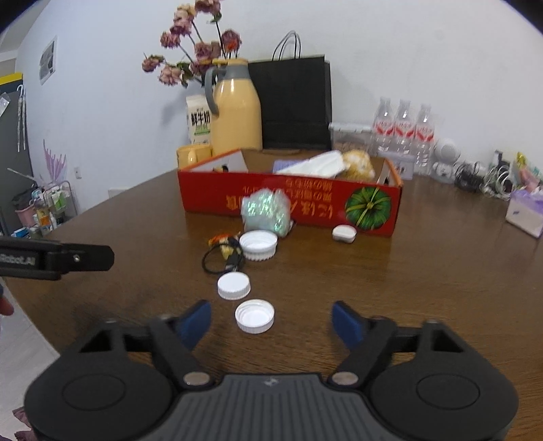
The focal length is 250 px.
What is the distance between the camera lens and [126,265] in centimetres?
26.7

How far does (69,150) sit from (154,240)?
167.8cm

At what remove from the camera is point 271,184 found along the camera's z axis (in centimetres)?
32.3

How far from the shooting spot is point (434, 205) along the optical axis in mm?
417

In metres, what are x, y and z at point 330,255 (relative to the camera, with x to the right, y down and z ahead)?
(0.065, 0.012, 0.273)

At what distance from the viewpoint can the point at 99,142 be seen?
1.097 m

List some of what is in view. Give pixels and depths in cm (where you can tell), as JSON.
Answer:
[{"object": "shiny plastic bag", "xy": [266, 211], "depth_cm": 28.7}, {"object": "white case", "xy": [344, 233], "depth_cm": 29.4}, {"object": "red cardboard box", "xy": [237, 196]}, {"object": "wide white lid", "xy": [258, 244], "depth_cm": 26.8}]

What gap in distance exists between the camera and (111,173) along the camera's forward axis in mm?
1168

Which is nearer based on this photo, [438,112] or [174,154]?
[438,112]

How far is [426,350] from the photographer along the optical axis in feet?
0.210

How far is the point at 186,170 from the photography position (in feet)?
1.198

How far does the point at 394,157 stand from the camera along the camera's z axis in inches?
22.66

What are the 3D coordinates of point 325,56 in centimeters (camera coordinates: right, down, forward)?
(16.5, -58.1, 60.5)

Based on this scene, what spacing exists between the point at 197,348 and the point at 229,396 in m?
0.134

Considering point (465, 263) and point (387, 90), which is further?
point (387, 90)

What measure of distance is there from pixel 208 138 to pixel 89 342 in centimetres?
75.6

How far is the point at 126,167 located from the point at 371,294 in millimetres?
1306

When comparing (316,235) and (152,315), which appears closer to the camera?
(152,315)
